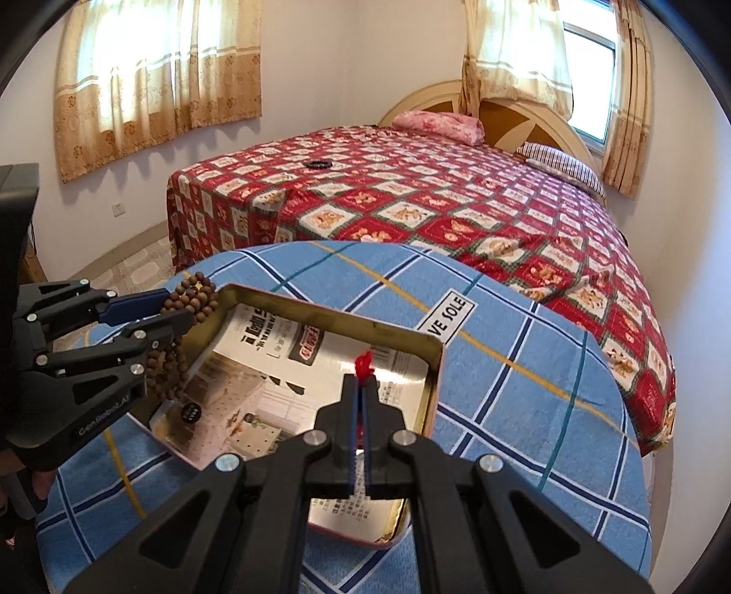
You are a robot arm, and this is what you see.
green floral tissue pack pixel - not in the image
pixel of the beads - (192, 297)
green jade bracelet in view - no
